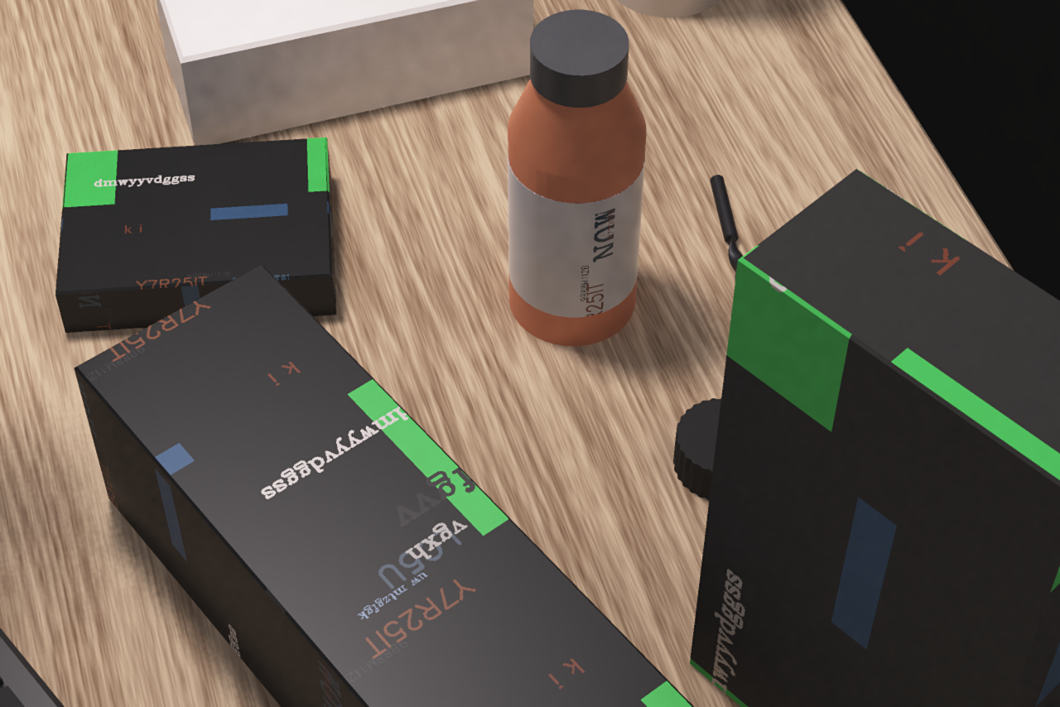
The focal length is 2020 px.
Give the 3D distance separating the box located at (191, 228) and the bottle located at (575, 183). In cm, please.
15 centimeters

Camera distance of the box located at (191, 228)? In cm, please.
69 centimeters

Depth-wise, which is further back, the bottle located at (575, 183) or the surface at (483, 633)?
the bottle located at (575, 183)

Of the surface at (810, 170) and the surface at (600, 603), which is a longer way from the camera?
the surface at (810, 170)

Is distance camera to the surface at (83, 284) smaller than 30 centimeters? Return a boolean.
false

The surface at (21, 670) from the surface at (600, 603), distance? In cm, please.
17 centimeters

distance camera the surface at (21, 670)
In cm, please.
59 centimeters

